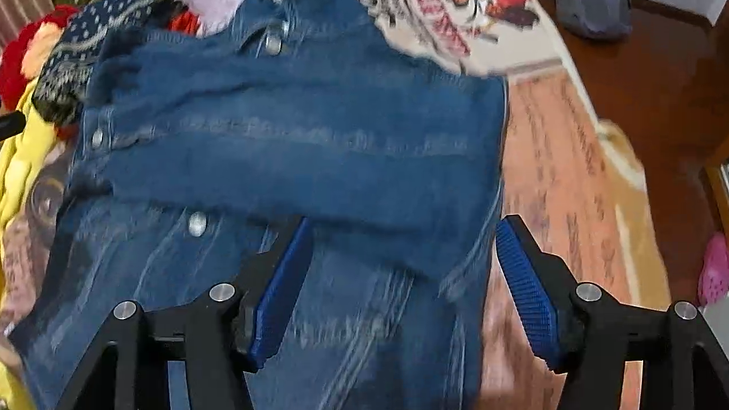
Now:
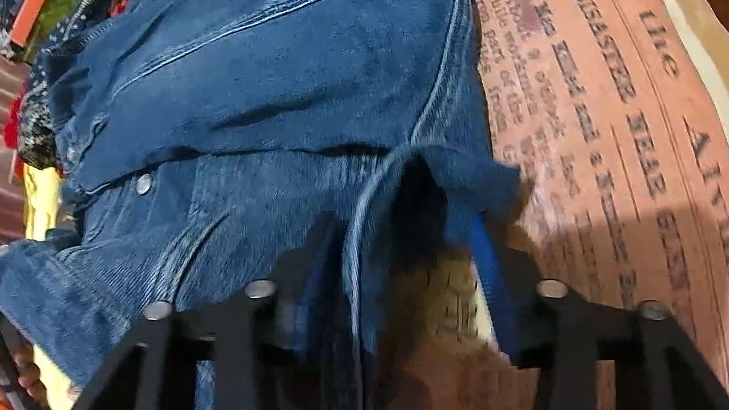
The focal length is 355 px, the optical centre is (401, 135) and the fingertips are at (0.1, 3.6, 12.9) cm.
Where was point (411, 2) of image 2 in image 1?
[467, 191]
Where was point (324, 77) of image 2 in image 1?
[397, 218]
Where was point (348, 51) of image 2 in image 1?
[418, 207]
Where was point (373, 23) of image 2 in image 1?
[439, 194]
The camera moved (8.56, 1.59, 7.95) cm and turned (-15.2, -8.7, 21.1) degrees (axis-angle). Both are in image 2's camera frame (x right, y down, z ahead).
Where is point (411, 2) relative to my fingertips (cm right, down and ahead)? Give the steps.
Match in image 1: (467, 191)
Lens distortion: small
Corrected for the turn = (467, 191) rotated by (15.2, 8.7, -21.1) degrees = (523, 59)
Parallax in x = 523 - 411 = 112 px
Pixels from centre = 523 - 401 = 122 px
Depth = (focal length · move right - pixels from centre · move ahead) / parallax = (355 · 8.56 - 122 · 7.95) / 112 = (3038.8 - 969.9) / 112 = 2068.9 / 112 = 18.5 cm
Right of the camera ≈ 0.5 cm
Down from the camera ≈ -7.3 cm
From the fingertips = (right, down, depth) - fingertips = (0.5, -7.3, 18.5) - (0.1, 3.6, 12.9) = (0.4, -10.9, 5.6) cm
Would the fingertips close on that exact spot? no
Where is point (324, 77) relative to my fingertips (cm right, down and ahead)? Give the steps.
Match in image 1: (397, 218)
Lens distortion: small
Corrected for the turn = (397, 218) rotated by (15.2, 8.7, -21.1) degrees = (463, 111)
Parallax in x = 463 - 324 = 139 px
Pixels from centre = 463 - 401 = 62 px
Depth = (focal length · move right - pixels from centre · move ahead) / parallax = (355 · 8.56 - 62 · 7.95) / 139 = (3038.8 - 492.9) / 139 = 2545.9 / 139 = 18.3 cm
Right of the camera ≈ -4.1 cm
Down from the camera ≈ -3.1 cm
From the fingertips = (right, down, depth) - fingertips = (-4.1, -3.1, 18.3) - (0.1, 3.6, 12.9) = (-4.2, -6.7, 5.4) cm
Would the fingertips close on that exact spot? no
